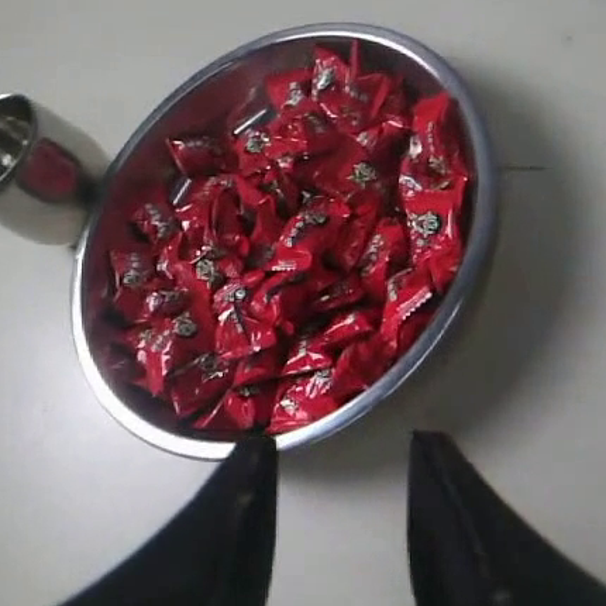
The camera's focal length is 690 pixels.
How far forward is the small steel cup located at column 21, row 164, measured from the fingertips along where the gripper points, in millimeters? 282 millimeters
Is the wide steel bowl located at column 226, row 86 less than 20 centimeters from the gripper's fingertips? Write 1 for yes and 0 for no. 0
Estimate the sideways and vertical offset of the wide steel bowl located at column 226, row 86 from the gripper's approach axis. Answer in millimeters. left 65 millimeters and up 46 millimeters
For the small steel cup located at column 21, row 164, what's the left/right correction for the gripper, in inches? left 6.8 inches
